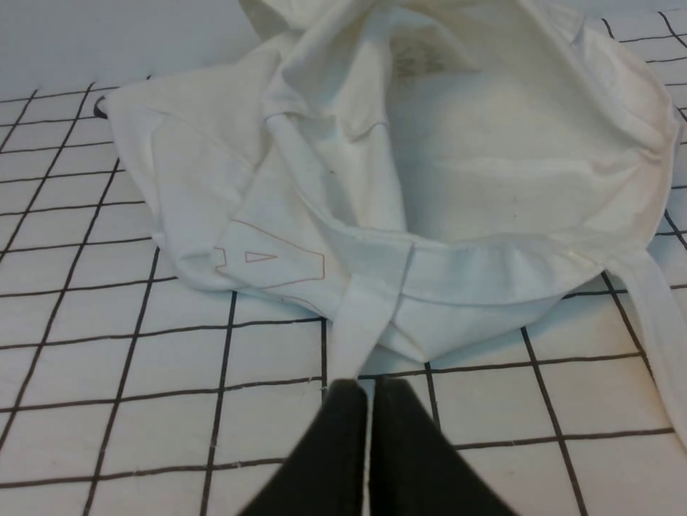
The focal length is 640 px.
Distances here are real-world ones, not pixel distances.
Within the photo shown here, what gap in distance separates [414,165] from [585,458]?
0.215m

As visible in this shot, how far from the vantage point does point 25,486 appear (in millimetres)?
286

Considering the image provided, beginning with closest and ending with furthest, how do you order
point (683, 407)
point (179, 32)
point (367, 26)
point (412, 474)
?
point (412, 474) < point (683, 407) < point (367, 26) < point (179, 32)

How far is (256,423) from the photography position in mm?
297

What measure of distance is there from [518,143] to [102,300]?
0.269m

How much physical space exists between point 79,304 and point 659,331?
1.004 ft

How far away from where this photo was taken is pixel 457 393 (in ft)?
0.980

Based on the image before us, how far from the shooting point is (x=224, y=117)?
385mm

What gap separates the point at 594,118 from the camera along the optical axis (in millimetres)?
379

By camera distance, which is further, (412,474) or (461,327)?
(461,327)

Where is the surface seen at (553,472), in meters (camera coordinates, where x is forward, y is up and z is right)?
(0.264, -0.088, 0.086)

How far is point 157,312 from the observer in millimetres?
361

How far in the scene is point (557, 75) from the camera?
1.238 feet

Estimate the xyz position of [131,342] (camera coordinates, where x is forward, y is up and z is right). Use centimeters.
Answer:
(34.6, -4.5, -11.3)

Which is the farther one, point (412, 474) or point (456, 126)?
point (456, 126)

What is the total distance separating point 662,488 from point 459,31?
276 mm

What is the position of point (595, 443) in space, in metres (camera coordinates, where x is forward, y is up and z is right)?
(0.272, -0.078, 0.107)

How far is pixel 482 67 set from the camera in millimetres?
406

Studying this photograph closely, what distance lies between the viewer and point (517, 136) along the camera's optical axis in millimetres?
409

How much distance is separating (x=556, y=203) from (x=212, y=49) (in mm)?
351

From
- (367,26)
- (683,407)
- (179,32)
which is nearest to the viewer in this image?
(683,407)

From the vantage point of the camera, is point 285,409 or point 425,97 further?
point 425,97

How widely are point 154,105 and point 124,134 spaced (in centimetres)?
2.5
